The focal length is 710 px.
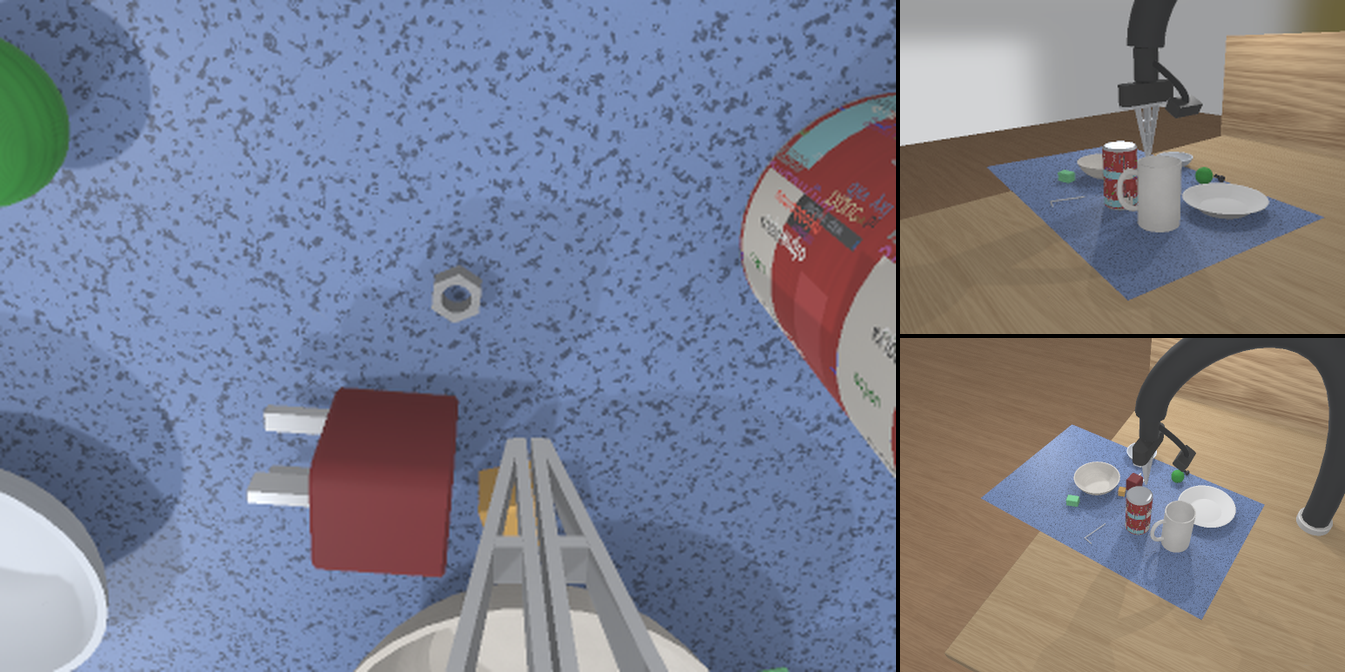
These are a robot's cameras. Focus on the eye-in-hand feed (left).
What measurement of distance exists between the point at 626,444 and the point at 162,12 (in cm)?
17.3

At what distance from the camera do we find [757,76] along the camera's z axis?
166 millimetres

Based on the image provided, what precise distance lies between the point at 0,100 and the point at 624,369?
0.544ft

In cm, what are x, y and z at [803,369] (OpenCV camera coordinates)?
(10.5, 1.0, 20.4)

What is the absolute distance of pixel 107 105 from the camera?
0.586ft

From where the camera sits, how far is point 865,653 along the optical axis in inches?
10.29

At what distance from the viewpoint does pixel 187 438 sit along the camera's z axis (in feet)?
0.747

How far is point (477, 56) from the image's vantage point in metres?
0.168

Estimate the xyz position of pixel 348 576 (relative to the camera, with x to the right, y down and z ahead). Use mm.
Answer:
(-35, 84, 254)

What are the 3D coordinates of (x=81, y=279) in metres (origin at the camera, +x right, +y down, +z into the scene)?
(-0.102, -0.016, 0.203)

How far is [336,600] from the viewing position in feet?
0.853

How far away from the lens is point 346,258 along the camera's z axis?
0.195 meters

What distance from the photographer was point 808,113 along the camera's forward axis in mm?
170

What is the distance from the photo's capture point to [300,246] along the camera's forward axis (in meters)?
0.194

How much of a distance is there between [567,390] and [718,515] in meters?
0.072
